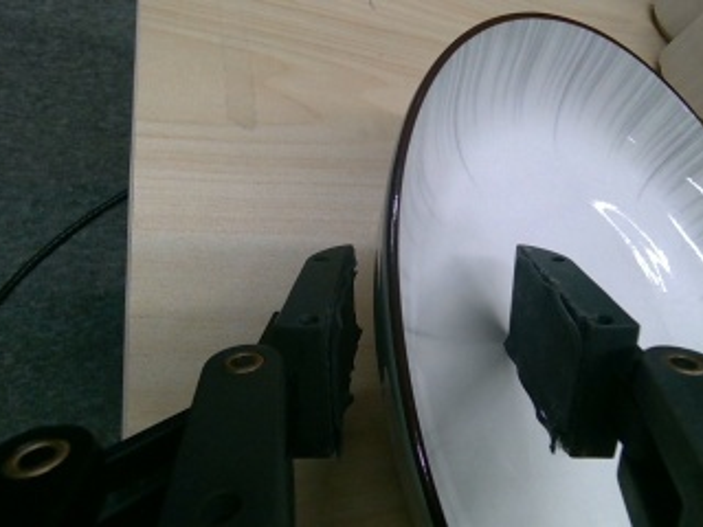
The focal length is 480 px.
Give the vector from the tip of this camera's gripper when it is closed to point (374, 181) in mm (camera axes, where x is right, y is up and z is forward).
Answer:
(-11, 37, 60)

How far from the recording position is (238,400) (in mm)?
63

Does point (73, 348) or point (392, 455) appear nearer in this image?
point (392, 455)

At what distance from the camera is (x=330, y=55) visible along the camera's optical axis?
19.0cm

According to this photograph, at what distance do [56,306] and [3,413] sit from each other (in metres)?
0.146

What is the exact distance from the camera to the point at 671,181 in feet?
0.563

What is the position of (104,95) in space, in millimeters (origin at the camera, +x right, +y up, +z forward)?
(-420, 288, 853)

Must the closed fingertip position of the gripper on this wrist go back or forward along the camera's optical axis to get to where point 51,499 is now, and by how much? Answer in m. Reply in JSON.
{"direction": "back", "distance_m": 0.059}

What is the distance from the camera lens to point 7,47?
0.835 meters

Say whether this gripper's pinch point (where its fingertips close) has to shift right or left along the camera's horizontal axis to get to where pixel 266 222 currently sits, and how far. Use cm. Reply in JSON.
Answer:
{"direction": "left", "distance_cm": 4.6}

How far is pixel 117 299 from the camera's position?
72.4 centimetres

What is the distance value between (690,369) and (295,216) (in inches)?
4.61

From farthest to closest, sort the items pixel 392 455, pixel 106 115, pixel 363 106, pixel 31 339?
pixel 106 115 → pixel 31 339 → pixel 363 106 → pixel 392 455

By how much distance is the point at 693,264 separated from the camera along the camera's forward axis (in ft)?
0.557

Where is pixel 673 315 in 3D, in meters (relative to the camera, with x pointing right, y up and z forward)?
(0.119, -0.019, 0.165)

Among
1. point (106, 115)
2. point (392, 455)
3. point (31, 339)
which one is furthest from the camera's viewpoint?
point (106, 115)

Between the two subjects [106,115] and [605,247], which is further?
[106,115]

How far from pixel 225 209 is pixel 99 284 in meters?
0.663

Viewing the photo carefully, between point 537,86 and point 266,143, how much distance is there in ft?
0.312

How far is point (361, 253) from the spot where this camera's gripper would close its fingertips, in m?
0.051

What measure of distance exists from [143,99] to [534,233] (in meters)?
0.135

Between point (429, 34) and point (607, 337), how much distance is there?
0.188m

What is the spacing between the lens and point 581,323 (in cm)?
7.4

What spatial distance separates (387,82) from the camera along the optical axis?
195mm

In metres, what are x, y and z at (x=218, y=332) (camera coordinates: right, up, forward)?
(-0.036, -0.019, 0.134)

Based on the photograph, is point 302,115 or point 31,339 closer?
point 302,115

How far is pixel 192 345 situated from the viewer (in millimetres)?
131
